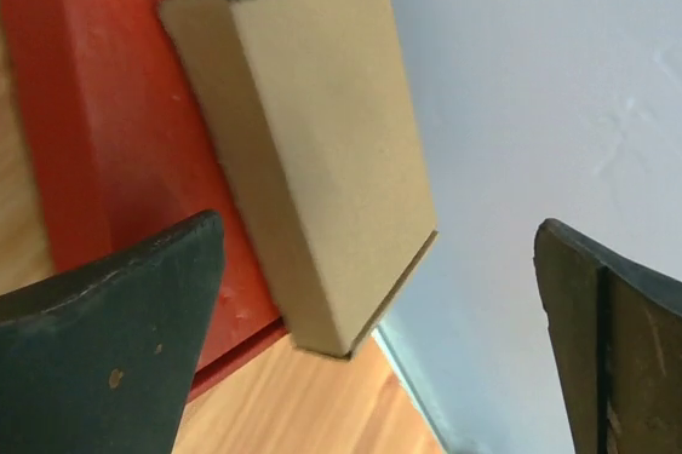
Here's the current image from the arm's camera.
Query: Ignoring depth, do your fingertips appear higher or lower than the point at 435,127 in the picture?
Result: The fingertips are lower in the picture.
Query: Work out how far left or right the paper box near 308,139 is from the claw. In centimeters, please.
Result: Roughly 2.2 centimeters to the left for the paper box near 308,139.
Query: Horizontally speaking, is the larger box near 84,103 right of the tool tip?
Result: no
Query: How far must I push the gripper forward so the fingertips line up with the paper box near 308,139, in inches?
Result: Approximately 1.0 inches.
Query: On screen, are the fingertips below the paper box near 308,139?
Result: Yes.
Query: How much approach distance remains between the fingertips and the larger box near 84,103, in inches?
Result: 0.3 inches in the pointing direction.
